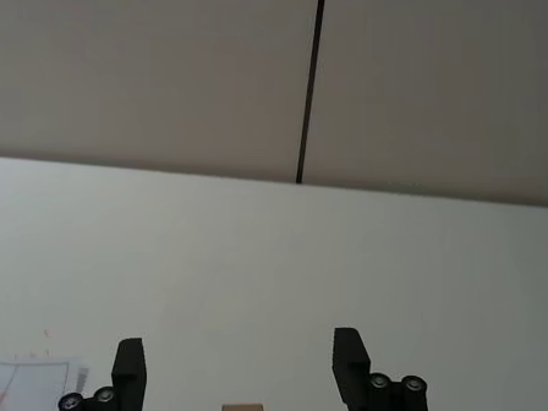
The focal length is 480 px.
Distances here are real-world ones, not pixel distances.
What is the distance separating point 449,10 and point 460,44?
2.6 centimetres

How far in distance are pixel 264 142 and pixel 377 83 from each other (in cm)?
9.8

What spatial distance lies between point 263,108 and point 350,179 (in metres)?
0.097

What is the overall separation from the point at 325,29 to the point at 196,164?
0.496 feet

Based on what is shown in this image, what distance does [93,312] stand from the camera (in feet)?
0.922

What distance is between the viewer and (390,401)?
0.143m

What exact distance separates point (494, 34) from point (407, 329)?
8.37 inches

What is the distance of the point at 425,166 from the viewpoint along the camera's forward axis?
0.408 metres

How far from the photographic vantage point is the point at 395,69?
1.198ft

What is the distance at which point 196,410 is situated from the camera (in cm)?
24.9

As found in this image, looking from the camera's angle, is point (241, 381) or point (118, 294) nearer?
point (241, 381)

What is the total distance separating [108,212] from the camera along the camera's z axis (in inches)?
13.32

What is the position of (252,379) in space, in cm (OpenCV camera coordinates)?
(-1.2, 9.8, 26.5)

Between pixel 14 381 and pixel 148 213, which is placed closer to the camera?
pixel 14 381

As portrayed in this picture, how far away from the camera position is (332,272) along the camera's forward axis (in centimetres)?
32.4

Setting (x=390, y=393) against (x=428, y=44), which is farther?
(x=428, y=44)

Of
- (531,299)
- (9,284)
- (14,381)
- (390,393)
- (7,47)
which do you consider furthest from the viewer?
(7,47)

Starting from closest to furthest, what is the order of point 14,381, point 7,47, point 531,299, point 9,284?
point 14,381 → point 9,284 → point 531,299 → point 7,47

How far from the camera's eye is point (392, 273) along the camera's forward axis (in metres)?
0.329

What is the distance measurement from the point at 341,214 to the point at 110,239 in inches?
6.61

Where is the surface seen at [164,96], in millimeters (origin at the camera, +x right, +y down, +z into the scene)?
(-88, -88, 382)

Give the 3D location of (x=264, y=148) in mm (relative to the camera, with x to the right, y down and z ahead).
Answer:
(-8, -47, 405)

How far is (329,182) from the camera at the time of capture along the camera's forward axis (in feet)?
1.377
